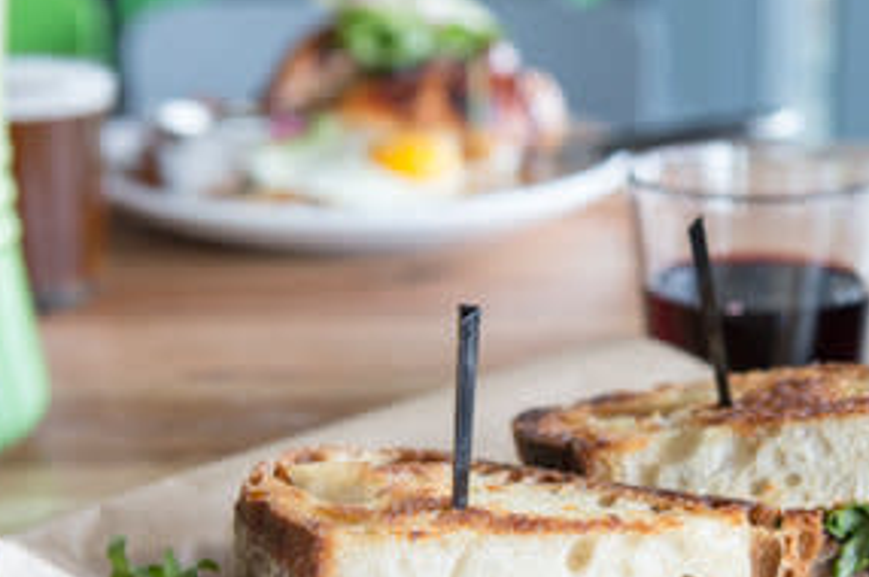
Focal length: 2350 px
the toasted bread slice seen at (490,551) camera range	44.7 cm
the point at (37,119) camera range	66.3 cm
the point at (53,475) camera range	58.6 cm
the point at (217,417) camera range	62.7 cm
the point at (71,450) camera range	60.3 cm
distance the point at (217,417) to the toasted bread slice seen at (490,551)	20.3 cm
